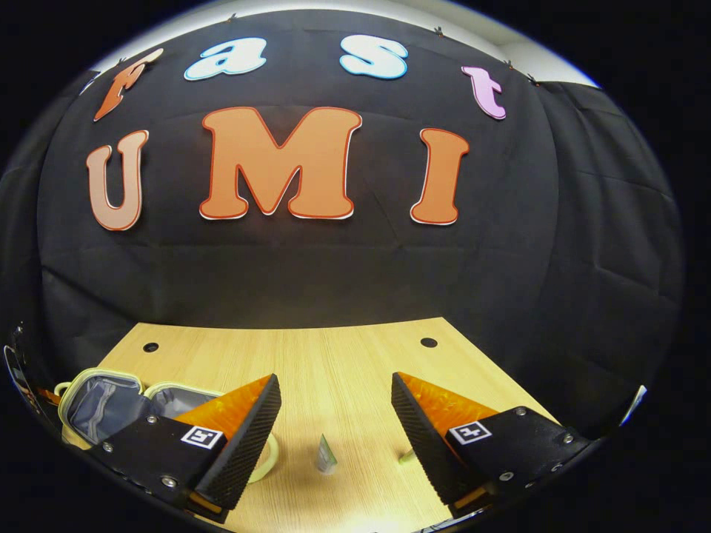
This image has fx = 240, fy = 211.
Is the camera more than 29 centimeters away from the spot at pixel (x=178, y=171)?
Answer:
yes
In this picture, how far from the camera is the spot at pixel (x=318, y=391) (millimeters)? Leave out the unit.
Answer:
447
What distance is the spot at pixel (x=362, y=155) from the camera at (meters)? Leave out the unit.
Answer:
0.50
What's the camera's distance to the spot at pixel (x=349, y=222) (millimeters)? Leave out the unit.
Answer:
564
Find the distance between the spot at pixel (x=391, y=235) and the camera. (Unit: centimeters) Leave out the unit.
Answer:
61
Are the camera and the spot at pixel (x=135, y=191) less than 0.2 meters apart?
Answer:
no
